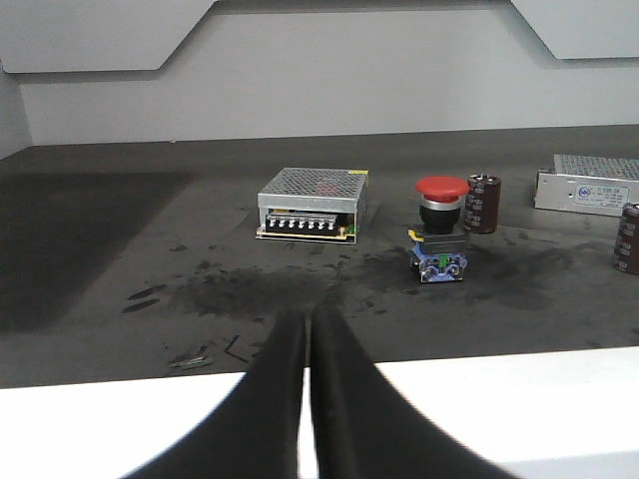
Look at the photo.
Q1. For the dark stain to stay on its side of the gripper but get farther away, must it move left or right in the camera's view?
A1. left

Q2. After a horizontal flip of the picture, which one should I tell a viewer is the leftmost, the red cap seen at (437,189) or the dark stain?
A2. the red cap

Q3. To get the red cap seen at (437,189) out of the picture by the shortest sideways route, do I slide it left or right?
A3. right

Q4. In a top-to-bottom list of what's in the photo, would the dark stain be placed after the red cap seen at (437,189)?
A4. yes

